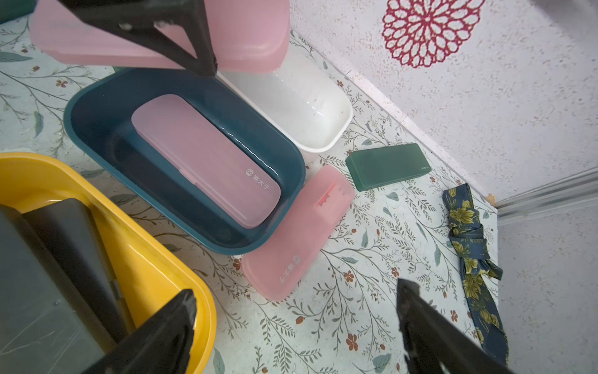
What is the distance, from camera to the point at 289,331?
0.260 m

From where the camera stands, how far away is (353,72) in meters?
0.550

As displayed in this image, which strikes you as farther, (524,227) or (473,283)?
(524,227)

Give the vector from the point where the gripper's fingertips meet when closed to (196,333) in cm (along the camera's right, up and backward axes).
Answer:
(-9.4, -8.0, -10.0)

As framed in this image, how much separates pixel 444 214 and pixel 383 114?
25.5cm

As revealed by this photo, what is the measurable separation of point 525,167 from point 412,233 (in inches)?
13.87

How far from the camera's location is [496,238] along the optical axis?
0.486m

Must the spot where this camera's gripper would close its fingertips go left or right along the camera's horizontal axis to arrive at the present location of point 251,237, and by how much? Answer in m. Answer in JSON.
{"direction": "left", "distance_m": 0.059}

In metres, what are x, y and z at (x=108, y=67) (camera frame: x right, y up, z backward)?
(-0.279, 0.160, -0.310)

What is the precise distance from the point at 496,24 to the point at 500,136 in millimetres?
222

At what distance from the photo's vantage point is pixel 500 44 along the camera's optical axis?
388mm

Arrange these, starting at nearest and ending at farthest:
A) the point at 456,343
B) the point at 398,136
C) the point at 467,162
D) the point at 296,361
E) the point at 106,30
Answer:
1. the point at 456,343
2. the point at 106,30
3. the point at 296,361
4. the point at 398,136
5. the point at 467,162

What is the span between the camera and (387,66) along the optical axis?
506 millimetres

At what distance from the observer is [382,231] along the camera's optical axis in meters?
0.374

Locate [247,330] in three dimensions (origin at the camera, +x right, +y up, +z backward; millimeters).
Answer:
(-58, -161, -244)

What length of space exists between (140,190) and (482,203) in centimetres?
69.3

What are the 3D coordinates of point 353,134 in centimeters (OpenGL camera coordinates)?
(12.4, 9.8, -44.9)

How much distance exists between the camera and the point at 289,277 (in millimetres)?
263

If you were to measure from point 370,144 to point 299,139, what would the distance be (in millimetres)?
169

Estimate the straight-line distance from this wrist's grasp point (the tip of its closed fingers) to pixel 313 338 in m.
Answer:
0.219

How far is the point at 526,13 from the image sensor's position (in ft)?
1.152

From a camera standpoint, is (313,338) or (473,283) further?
(473,283)

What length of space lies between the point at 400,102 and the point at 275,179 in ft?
1.367

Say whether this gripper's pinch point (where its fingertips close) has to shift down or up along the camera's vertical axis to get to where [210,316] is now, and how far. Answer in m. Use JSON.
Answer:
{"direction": "down", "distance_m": 0.058}

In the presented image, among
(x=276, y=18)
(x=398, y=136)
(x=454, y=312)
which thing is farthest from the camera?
(x=398, y=136)

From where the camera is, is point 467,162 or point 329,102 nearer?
point 329,102

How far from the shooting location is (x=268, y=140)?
0.998ft
